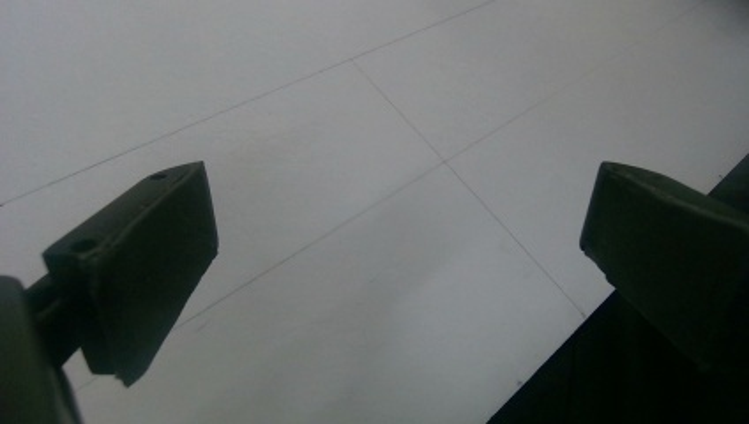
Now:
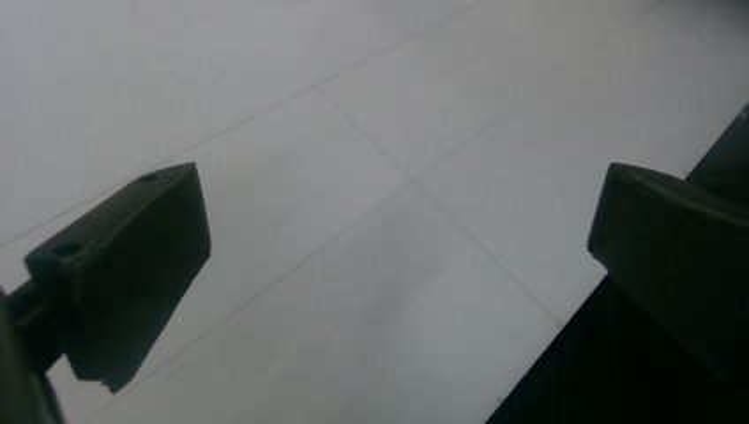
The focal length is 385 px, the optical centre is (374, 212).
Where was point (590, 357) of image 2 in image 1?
[613, 350]
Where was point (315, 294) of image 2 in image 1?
[341, 263]
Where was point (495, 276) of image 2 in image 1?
[521, 262]
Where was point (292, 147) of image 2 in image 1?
[325, 118]
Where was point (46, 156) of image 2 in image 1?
[82, 106]
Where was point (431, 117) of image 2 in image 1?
[465, 100]
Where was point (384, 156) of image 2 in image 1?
[416, 134]
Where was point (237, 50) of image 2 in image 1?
[274, 18]
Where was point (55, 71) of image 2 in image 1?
[94, 24]
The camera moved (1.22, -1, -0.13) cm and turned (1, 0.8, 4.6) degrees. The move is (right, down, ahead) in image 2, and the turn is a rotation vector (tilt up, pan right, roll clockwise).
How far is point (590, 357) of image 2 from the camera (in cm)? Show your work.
Match in image 1: (613, 350)
Lens distortion: small
With the camera's turn undone = (613, 350) rotated by (-1, -0.8, -4.6) degrees = (618, 337)
Parallax in x = 618 - 590 = 28 px
Pixels from centre = 618 - 374 = 244 px
Depth = (focal length * move right - pixels from centre * move ahead) / parallax = (385 * 1.22 - 244 * (-0.13)) / 28 = (469.7 - (-31.72)) / 28 = 501.42 / 28 = 17.9 cm
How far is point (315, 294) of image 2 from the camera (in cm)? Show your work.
Match in image 1: (341, 263)
Lens distortion: small
With the camera's turn undone = (341, 263) rotated by (-1, -0.8, -4.6) degrees = (340, 273)
Parallax in x = 340 - 315 = 25 px
Pixels from centre = 340 - 374 = -34 px
Depth = (focal length * move right - pixels from centre * move ahead) / parallax = (385 * 1.22 - (-34) * (-0.13)) / 25 = (469.7 - 4.42) / 25 = 465.28 / 25 = 18.6 cm
